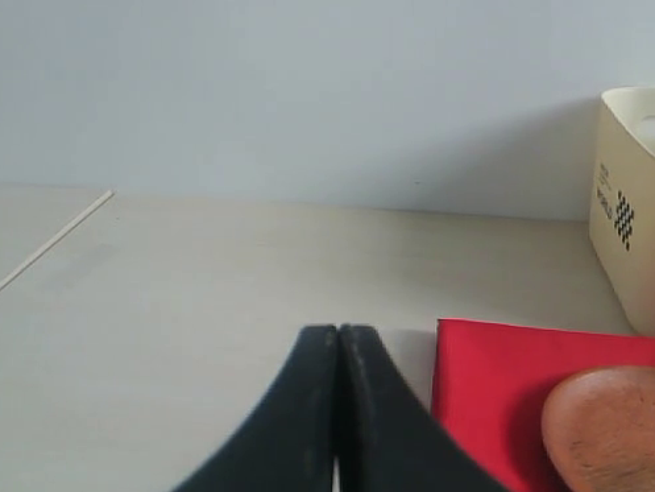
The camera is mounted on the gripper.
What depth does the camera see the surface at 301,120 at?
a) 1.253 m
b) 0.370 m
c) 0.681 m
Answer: c) 0.681 m
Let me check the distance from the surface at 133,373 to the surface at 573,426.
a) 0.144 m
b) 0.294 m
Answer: b) 0.294 m
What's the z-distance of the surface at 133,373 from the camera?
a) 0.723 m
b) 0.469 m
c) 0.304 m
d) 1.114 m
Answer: b) 0.469 m
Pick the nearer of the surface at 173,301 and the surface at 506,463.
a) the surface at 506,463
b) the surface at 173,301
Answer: a) the surface at 506,463
